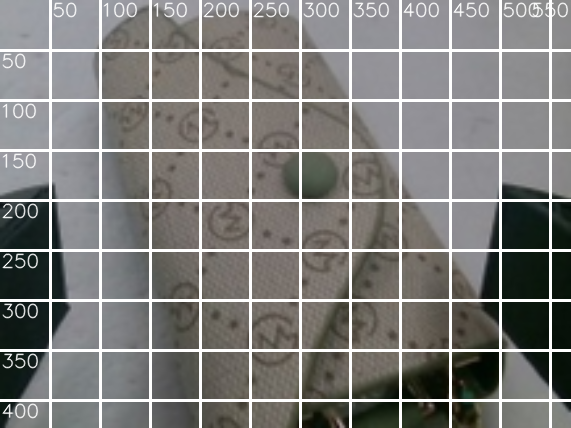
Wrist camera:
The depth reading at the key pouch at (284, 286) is 0.094m.
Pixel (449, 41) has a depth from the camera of 0.193m.
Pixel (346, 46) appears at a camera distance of 0.183m.
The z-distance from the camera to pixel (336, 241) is 0.098m.
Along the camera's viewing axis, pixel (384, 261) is 0.103m out.
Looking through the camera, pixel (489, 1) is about 0.211m away.
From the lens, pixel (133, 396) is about 0.107m away.
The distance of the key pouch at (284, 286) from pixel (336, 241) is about 0.013m.
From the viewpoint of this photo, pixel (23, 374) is 0.080m away.
